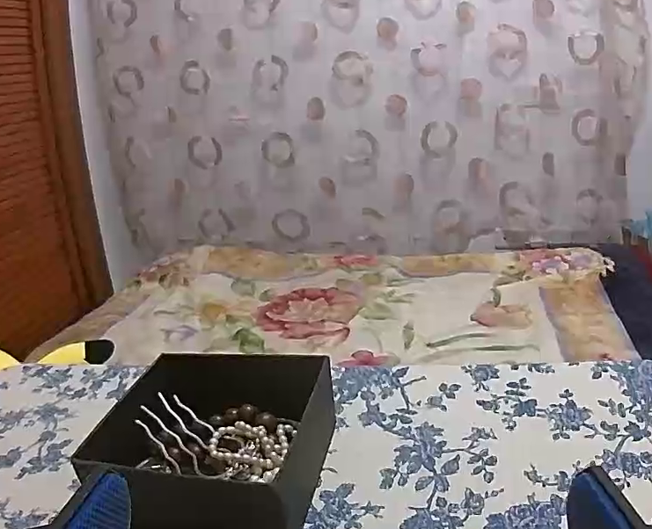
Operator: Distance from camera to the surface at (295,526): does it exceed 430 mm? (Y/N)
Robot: N
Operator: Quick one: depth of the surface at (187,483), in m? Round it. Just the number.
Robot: 0.25
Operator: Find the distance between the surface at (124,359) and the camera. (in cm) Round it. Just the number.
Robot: 105
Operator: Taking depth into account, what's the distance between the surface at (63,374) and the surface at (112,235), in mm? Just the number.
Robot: 2026
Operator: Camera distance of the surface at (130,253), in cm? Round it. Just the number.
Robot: 246
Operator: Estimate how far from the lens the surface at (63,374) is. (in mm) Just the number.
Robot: 493
